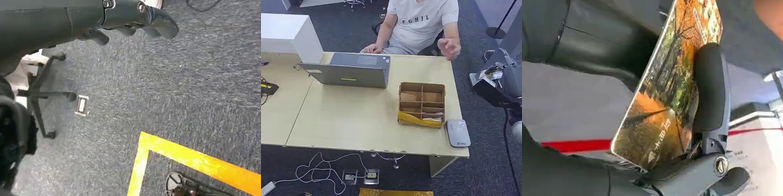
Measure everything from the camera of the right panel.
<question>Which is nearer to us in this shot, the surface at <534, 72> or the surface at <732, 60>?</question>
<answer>surface at <534, 72></answer>
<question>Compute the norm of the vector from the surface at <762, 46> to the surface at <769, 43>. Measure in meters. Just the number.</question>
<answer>0.08</answer>
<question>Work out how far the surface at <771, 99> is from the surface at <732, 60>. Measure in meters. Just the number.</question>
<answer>3.09</answer>
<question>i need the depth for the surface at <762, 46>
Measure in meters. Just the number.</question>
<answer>2.99</answer>
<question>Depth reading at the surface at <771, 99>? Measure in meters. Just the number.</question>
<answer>5.73</answer>
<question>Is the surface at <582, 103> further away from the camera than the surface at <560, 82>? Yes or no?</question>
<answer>Yes.</answer>
